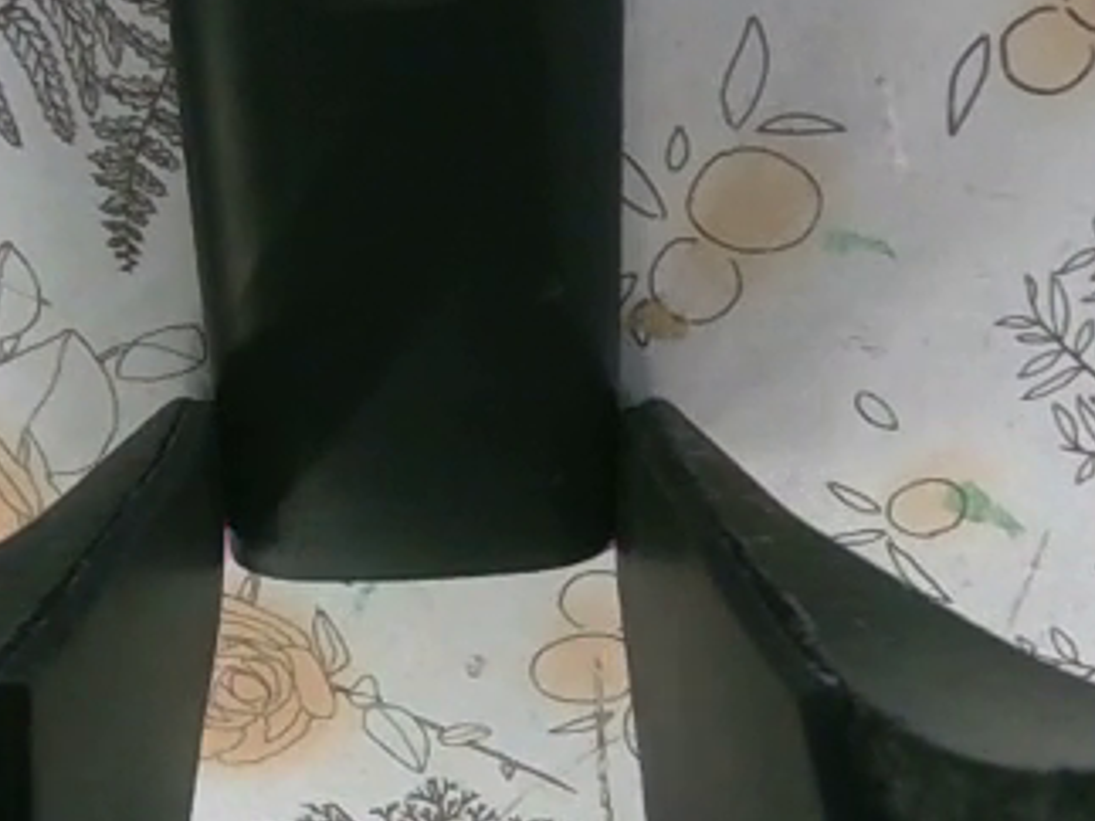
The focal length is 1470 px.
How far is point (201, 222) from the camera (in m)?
0.13
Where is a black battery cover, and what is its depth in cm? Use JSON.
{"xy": [408, 256], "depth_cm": 13.2}
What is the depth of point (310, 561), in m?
0.15
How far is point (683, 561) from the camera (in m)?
0.11
